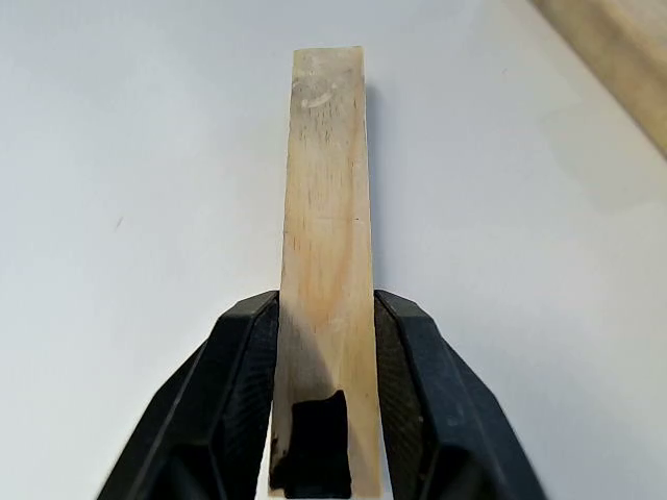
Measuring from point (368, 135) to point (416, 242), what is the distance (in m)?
0.05

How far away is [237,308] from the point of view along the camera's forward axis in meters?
0.07

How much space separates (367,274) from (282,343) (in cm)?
2.9

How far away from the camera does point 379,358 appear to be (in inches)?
3.07

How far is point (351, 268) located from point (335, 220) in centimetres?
1.6

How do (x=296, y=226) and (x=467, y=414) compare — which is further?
(x=296, y=226)

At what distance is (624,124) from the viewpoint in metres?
0.13

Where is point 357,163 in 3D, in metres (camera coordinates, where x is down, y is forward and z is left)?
(-0.035, 0.101, -0.008)

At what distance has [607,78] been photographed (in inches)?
5.27

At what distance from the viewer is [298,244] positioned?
0.302 ft

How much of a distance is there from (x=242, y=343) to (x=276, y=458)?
0.096 ft

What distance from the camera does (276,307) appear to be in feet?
0.27

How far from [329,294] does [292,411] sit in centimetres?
3.0

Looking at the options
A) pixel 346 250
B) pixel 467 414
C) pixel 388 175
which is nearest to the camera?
pixel 467 414

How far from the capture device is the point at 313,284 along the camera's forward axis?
3.45 inches

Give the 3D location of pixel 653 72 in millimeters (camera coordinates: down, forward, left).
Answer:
(-74, 114, -119)

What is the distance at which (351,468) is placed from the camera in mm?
70

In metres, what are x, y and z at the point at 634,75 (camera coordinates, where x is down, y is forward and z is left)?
(-0.077, 0.122, -0.118)

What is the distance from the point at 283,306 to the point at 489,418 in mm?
53

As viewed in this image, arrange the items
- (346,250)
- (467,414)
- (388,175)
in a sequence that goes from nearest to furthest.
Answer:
(467,414)
(346,250)
(388,175)

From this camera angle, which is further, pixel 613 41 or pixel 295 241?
pixel 613 41

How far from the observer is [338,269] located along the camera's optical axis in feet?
0.29
